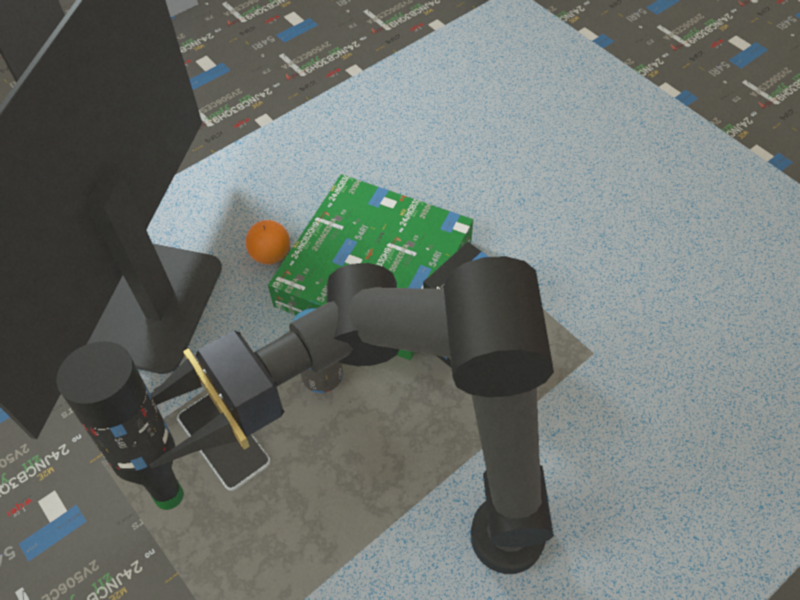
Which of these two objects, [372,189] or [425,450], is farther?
[372,189]

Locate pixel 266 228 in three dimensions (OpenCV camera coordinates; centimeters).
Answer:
(-20.9, -11.2, 125.3)

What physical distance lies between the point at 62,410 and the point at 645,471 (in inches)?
55.72

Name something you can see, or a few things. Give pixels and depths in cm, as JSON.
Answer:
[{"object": "monitor", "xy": [84, 208], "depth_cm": 100.8}]

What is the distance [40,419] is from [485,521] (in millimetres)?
575

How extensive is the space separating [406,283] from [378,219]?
130 mm

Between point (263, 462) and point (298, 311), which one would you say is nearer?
point (263, 462)

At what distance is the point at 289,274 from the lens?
1.209 metres

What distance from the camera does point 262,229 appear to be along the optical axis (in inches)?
49.30

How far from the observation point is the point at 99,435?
2.190ft

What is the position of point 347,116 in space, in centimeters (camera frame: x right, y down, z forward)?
(-9.7, -33.8, 147.7)

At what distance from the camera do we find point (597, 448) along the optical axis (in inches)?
43.90

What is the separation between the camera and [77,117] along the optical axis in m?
0.956

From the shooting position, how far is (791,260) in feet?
4.214

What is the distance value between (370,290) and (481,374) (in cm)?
22.5

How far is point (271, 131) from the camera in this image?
57.43 inches

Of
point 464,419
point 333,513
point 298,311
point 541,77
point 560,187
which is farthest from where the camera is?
point 541,77

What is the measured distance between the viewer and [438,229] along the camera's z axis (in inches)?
49.28
